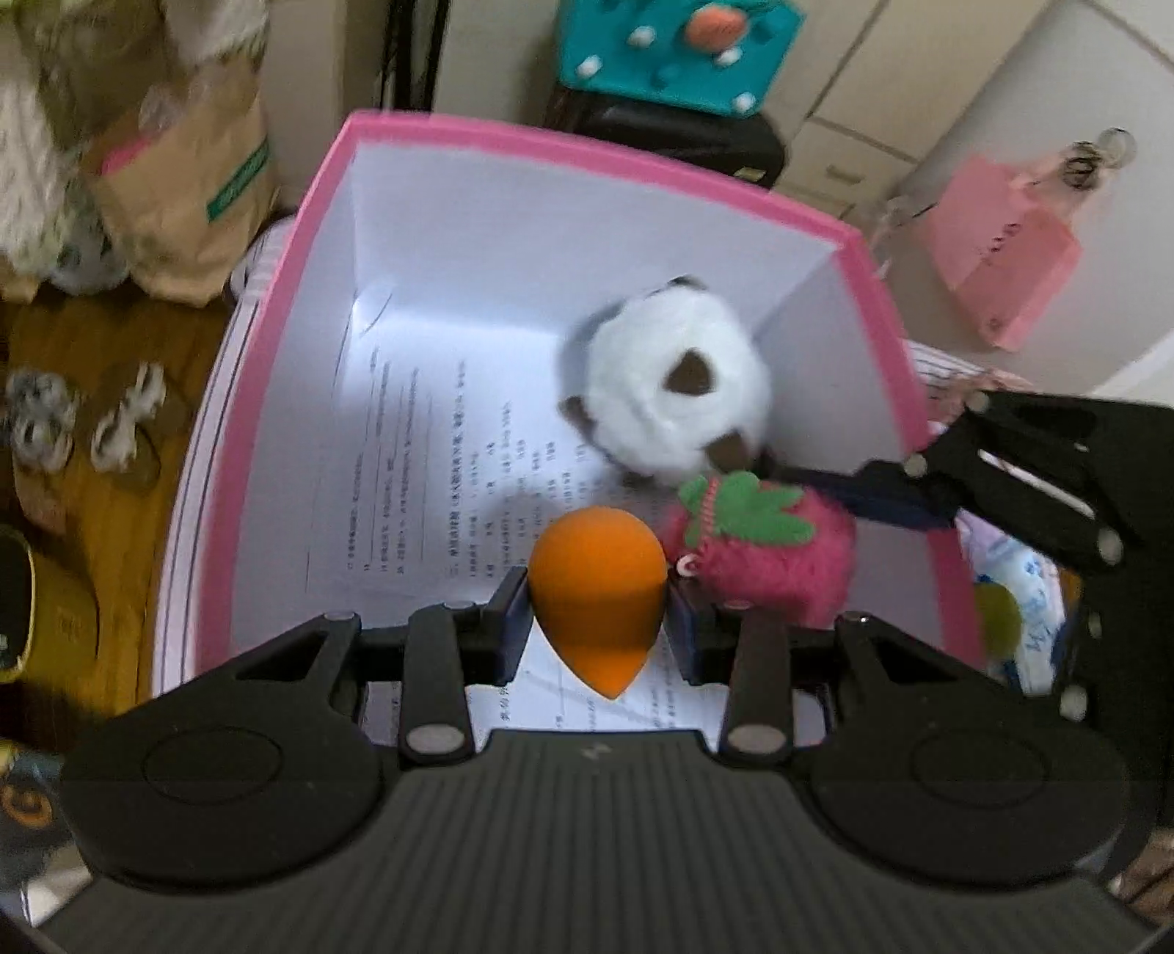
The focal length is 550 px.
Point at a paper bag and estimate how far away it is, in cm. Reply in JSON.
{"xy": [185, 207], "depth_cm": 56.1}
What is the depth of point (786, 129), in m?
0.870
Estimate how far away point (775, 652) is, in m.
0.081
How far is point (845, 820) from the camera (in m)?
0.043
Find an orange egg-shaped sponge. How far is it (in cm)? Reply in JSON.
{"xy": [596, 564], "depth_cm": 12.6}
